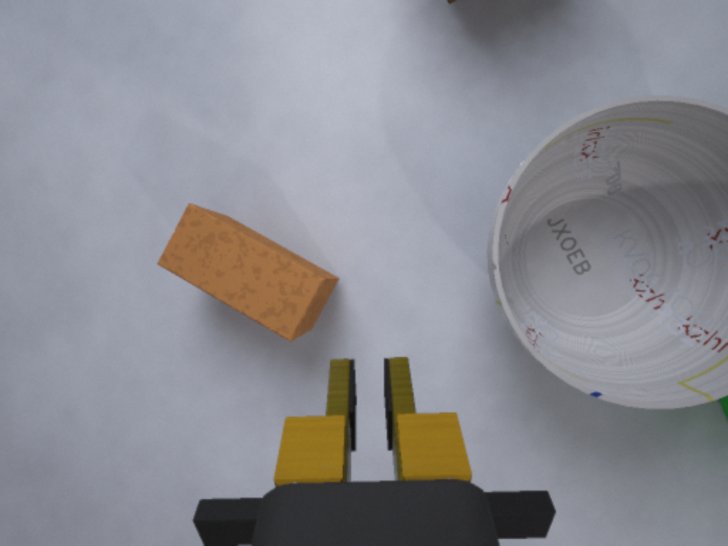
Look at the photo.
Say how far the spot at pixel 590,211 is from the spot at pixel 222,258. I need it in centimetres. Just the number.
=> 19.7
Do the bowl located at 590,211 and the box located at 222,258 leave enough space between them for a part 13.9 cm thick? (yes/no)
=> no
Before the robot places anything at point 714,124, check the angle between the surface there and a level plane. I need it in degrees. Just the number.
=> 87
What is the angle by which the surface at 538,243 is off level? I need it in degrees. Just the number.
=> 0
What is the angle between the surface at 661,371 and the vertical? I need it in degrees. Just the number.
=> 19
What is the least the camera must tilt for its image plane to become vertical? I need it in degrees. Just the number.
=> 84
